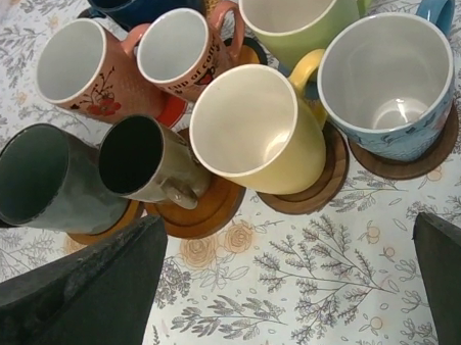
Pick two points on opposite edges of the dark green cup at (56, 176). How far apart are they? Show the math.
Actual span ≈ 8.7 cm
Edges: (52, 229), (60, 129)
Apparent span = √((60 − 52)² + (229 − 129)²) = 100 px
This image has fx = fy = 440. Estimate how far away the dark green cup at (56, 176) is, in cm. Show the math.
Depth = focal length × actual span / apparent span = 440 × 8.7 / 100 = 38.3 cm
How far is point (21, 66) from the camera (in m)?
0.571
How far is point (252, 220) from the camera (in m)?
0.395
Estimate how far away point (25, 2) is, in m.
0.607
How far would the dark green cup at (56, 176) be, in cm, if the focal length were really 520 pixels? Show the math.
Depth = focal length × actual span / apparent span = 520 × 8.7 / 100 = 45.2 cm
